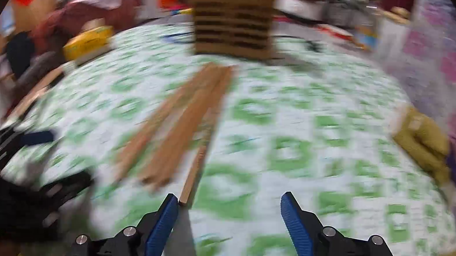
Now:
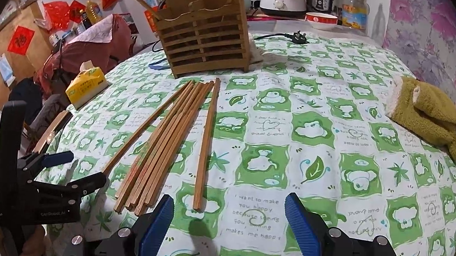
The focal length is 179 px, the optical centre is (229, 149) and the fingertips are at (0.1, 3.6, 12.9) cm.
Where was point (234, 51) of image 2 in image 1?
[259, 43]
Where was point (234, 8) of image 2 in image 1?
[269, 2]
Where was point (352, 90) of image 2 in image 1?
[362, 105]
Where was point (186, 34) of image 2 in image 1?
[218, 13]
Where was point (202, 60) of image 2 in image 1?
[227, 42]
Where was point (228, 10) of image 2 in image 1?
[264, 2]
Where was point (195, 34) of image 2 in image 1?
[228, 16]
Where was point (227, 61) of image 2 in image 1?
[251, 50]
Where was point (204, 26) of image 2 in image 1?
[238, 10]
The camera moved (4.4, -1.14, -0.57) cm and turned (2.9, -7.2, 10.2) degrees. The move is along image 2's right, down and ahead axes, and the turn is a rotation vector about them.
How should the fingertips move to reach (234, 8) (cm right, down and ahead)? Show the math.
Match in image 1: (269, 2)
Lens distortion: too large to triangulate
Estimated depth ≈ 19.8 cm
Right of the camera ≈ 0.7 cm
Down from the camera ≈ -20.4 cm
From the fingertips = (right, down, depth) − fingertips = (0.7, -20.4, 19.8) − (0.1, 3.6, 12.9) = (0.6, -24.0, 6.9) cm
Between the fingers? no
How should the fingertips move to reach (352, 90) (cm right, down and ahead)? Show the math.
Match in image 1: (362, 105)
Lens distortion: too large to triangulate
Estimated depth ≈ 20.3 cm
Right of the camera ≈ 17.7 cm
Down from the camera ≈ -8.6 cm
From the fingertips = (right, down, depth) − fingertips = (17.7, -8.6, 20.3) − (0.1, 3.6, 12.9) = (17.6, -12.2, 7.4) cm
Between the fingers? no
